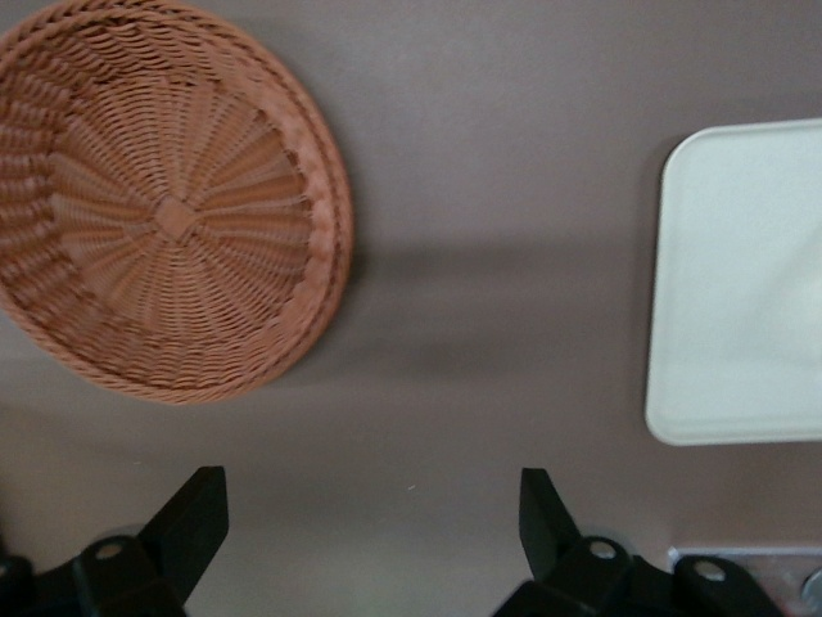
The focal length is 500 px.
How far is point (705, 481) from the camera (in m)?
0.464
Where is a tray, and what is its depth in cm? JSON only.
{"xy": [732, 296], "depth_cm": 40.7}
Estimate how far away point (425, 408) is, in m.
0.457
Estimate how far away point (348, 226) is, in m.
0.355
